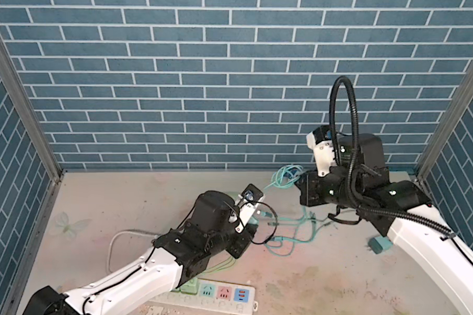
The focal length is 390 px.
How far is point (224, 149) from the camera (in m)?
1.227
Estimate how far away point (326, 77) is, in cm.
102.6
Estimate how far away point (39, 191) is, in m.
1.197
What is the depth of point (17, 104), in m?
1.051
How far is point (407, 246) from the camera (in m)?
0.548
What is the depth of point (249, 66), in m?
0.996
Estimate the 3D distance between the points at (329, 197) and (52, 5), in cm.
75.9
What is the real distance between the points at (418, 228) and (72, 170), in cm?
109.3
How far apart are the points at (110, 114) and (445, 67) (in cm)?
91.8
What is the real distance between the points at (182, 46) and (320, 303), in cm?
72.6
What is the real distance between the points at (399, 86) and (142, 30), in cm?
69.0
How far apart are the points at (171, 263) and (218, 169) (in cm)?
72.1
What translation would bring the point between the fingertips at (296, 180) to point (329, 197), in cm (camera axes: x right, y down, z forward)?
3.6, 3.8, -12.1
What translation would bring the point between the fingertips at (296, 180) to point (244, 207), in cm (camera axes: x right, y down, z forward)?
-11.5, 5.7, -8.3
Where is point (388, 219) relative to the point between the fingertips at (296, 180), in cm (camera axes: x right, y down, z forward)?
8.5, 7.3, -25.8
